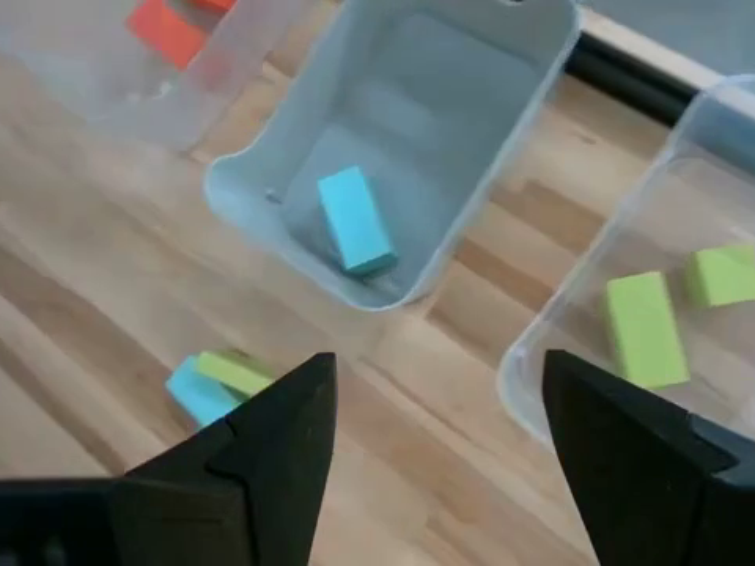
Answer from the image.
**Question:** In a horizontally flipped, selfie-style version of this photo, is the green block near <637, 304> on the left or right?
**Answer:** Left.

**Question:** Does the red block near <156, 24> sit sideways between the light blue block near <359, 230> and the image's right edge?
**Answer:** No.

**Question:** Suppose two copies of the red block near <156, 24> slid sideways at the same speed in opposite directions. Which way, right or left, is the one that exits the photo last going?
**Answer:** Right.

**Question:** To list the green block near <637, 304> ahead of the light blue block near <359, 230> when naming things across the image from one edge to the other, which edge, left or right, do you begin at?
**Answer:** Right.

